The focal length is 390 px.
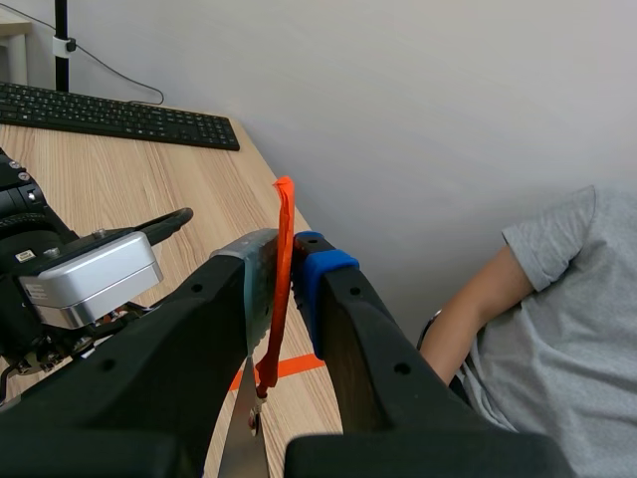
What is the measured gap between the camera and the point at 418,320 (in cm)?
110.3

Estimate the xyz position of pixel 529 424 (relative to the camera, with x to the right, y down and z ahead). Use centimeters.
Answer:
(33.4, 30.7, 62.8)

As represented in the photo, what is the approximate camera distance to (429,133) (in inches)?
33.00

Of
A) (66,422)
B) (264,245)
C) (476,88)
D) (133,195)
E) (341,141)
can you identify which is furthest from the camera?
(341,141)

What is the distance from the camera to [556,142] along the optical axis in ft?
2.586

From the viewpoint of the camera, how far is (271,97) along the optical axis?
0.876 meters

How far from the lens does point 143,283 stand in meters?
0.172

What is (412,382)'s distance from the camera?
0.063 meters

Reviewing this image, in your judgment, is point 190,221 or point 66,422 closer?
point 66,422

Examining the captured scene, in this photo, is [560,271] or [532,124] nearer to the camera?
[560,271]

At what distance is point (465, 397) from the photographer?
0.693 metres

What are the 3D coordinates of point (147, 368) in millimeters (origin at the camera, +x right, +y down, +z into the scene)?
(-29, 22, 64)

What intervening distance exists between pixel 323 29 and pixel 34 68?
75.1 centimetres

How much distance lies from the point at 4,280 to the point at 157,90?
84.7cm

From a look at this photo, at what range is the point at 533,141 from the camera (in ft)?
2.615

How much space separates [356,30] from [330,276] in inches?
31.33

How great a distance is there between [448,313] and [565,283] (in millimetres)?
215

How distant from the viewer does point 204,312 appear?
0.081 m

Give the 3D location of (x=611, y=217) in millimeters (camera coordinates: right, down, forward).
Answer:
(476, -32, 638)

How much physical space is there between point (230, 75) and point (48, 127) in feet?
1.271

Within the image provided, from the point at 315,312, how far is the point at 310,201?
891mm

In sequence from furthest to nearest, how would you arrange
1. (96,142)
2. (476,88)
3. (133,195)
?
1. (476,88)
2. (96,142)
3. (133,195)

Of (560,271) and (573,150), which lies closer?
(560,271)
